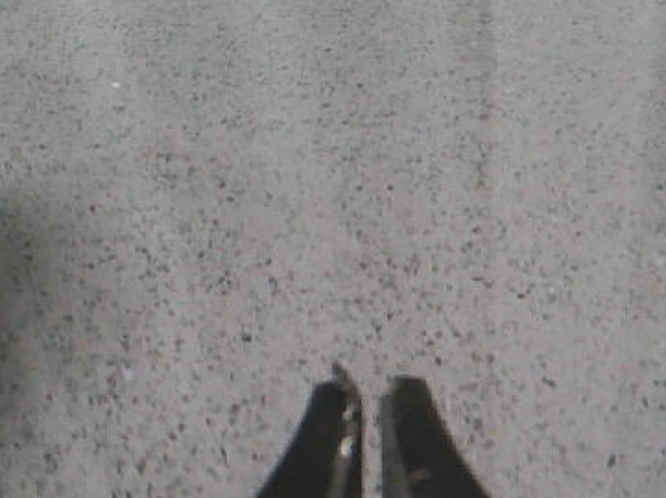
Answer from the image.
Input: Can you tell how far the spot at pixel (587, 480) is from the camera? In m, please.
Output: Maybe 0.223 m.
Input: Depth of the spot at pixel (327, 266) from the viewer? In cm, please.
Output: Depth: 29.5 cm.
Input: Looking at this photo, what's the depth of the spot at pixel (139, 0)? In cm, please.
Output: Roughly 48.4 cm from the viewpoint.
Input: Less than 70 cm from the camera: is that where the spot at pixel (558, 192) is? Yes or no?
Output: yes
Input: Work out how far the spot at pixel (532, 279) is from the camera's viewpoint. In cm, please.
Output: It's 28.0 cm away.
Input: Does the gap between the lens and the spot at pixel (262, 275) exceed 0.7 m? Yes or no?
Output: no
